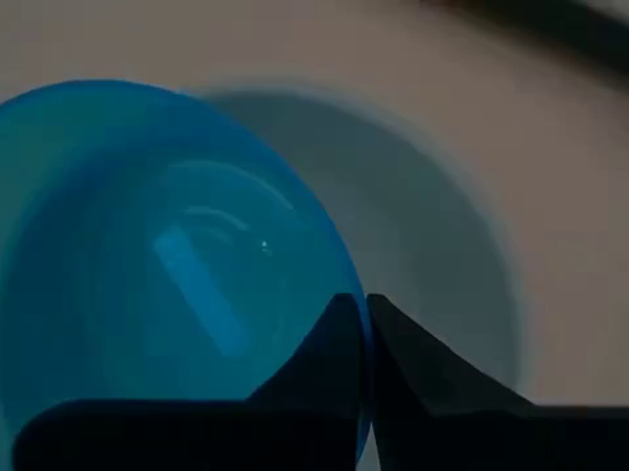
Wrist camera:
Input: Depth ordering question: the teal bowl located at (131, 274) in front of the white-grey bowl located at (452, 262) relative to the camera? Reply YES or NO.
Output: YES
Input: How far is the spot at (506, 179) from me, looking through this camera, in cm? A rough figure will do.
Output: 19 centimetres
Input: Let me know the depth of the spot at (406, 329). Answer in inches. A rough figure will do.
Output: 3 inches
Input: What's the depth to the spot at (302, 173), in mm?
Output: 202 millimetres
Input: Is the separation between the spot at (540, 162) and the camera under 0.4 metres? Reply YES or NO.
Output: YES
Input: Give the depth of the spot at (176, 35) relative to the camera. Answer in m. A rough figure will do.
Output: 0.20 metres
